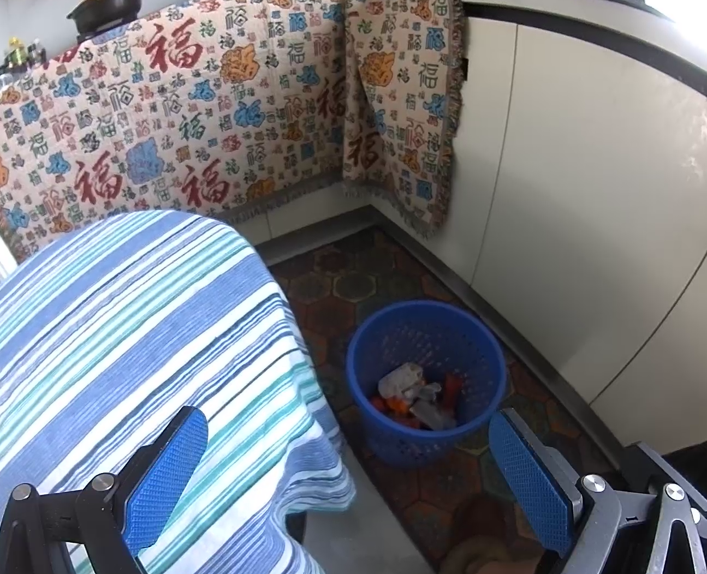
- If I drew a straight line from the surface at (407, 130) to the patterned cloth seen at (213, 117), how long would it be?
- ~43.9 cm.
- How far is the blue striped cloth seen at (104, 363) from where the picture was taken?
- ~26.3 cm.
- How big is the depth gap between the surface at (403, 276) and the patterned cloth seen at (213, 117)?
- ~35.0 cm.
- Which is the more distant of the surface at (327, 528) and the surface at (407, 130)?
- The surface at (407, 130).
- In three-dimensional space, how far apart are the blue striped cloth seen at (104, 363) and the surface at (224, 106)?
- ~62.8 cm.
- Please report the distance between the lens and the surface at (580, 106).
- ~38.5 cm.
- Tell me the distance from the camera to the surface at (397, 108).
- ~68.1 cm.
